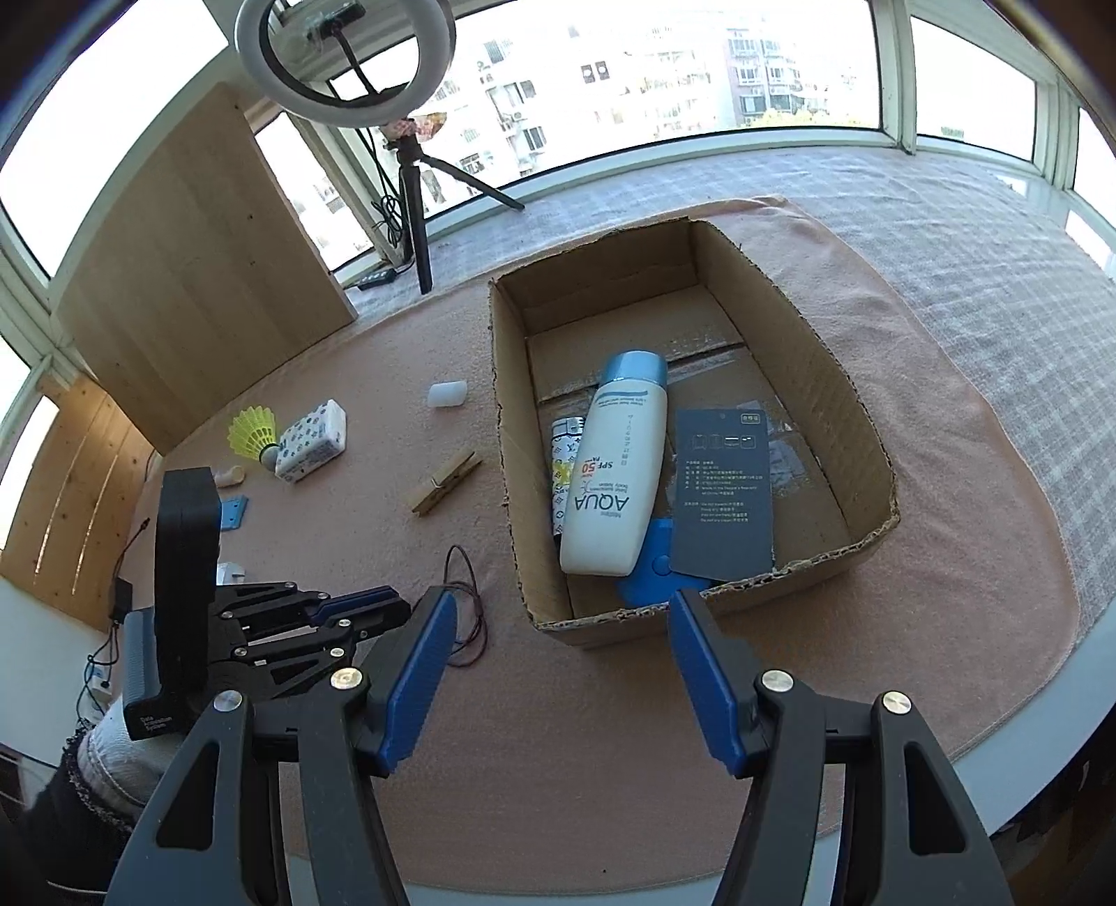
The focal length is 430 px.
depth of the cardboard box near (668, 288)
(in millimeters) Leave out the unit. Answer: 312
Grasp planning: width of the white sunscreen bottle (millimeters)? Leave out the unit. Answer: 43
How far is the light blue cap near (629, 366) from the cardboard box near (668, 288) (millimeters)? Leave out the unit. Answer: 114
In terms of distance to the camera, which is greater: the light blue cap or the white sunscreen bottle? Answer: light blue cap
